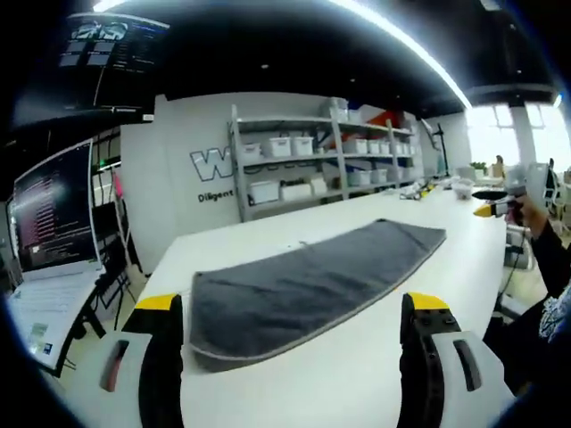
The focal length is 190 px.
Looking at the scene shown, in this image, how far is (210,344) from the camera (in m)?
0.211

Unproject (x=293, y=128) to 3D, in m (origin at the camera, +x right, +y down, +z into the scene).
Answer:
(0.084, -1.362, 2.828)

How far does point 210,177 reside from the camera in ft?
8.301

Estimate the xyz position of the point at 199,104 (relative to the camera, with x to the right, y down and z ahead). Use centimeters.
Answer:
(-136.6, -166.5, 231.1)

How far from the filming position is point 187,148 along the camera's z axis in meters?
2.330

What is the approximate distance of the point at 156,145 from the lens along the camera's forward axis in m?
2.046

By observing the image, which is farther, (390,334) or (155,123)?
(155,123)

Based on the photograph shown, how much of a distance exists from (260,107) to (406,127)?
3.725 meters

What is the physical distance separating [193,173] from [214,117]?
92.3cm

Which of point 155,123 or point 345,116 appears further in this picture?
point 345,116

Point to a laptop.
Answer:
[49,232]

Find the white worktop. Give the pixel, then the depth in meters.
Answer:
(375, 357), 0.162 meters

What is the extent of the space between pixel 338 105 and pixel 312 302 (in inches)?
124.66

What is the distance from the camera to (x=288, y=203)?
2539 mm

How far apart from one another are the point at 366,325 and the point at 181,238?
1.024 meters

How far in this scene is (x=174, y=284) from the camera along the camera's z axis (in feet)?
1.360

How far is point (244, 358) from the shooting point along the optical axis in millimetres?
189

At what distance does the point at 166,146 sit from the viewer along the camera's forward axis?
2.139 meters

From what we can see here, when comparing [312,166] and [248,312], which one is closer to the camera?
[248,312]
